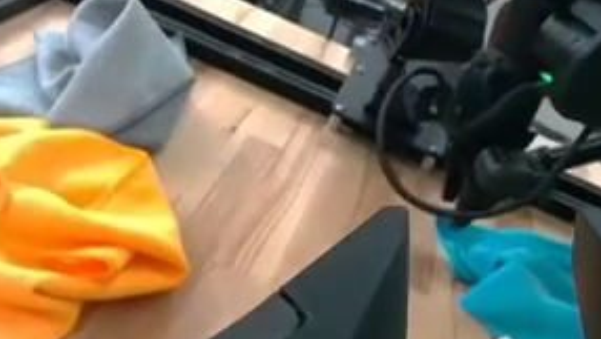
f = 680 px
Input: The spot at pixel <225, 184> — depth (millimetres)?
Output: Approximately 596 mm.
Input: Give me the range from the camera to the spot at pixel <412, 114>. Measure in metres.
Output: I'd say 0.709 m.
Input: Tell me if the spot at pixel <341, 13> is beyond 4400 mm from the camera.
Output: Nope.
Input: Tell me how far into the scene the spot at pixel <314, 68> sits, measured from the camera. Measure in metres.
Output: I'd estimate 0.774 m.
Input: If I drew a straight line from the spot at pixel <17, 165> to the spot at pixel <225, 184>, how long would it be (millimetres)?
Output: The distance is about 160 mm.
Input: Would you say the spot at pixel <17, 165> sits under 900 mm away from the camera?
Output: Yep.
